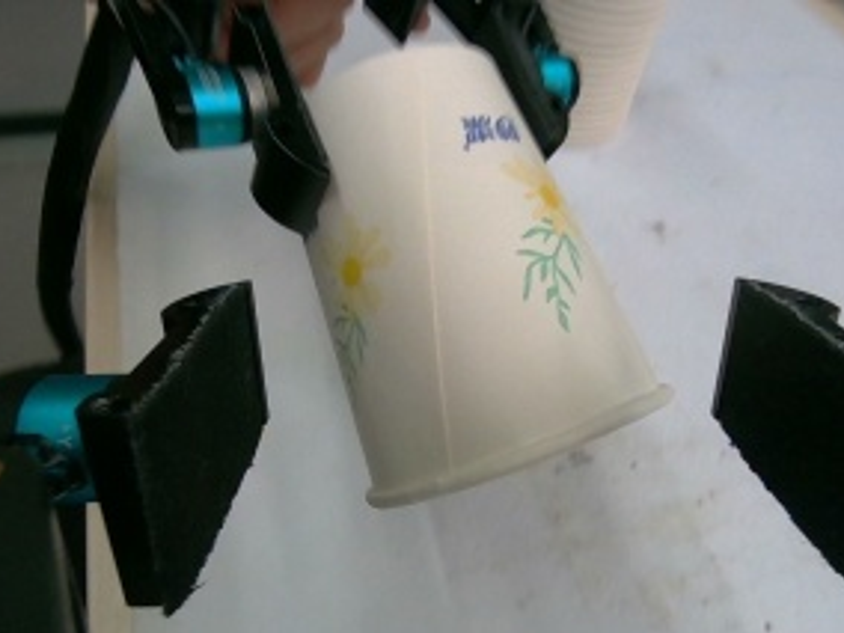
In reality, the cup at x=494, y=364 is 0.051 meters wide.
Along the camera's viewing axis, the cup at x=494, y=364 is 0.108 meters out.
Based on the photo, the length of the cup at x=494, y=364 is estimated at 0.080 meters.
